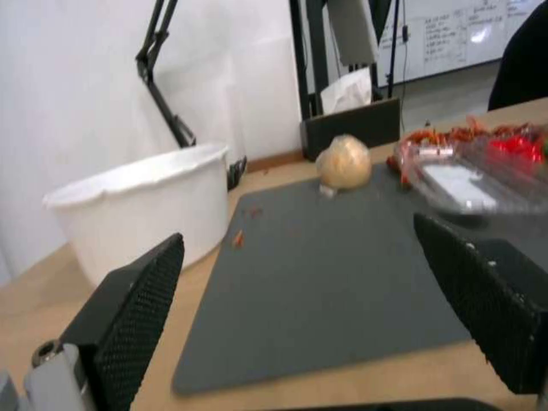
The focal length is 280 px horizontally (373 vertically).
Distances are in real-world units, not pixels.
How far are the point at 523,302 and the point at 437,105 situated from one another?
3203mm

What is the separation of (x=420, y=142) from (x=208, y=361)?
0.435 m

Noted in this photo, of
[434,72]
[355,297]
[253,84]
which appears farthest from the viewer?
[434,72]

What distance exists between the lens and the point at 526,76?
1.560m

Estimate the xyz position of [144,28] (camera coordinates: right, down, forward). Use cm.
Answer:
(-32.5, -33.8, 69.4)

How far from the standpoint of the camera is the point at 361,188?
1.412ft

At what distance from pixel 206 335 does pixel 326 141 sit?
50.1 cm

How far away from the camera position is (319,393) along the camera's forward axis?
160mm

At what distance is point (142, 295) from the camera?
8.8 centimetres

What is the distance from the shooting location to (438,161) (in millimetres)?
374

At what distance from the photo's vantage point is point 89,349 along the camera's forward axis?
0.069 metres

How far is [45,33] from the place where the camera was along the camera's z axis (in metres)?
0.692

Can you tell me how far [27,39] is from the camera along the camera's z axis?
2.278 feet

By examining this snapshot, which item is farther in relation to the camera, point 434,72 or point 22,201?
point 434,72

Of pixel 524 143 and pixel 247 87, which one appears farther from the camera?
pixel 247 87

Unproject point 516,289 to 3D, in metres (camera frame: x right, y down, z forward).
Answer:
(0.063, 0.016, 0.071)

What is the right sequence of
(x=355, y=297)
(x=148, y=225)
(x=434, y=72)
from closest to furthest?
(x=355, y=297) → (x=148, y=225) → (x=434, y=72)

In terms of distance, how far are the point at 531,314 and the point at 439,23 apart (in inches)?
118.26

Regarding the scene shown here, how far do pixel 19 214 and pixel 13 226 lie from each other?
0.035 metres

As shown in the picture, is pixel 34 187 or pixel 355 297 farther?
pixel 34 187

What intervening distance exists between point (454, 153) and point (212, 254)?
349 millimetres

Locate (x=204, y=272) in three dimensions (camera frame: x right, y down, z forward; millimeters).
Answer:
(-80, 56, 320)

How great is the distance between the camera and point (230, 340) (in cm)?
21.3
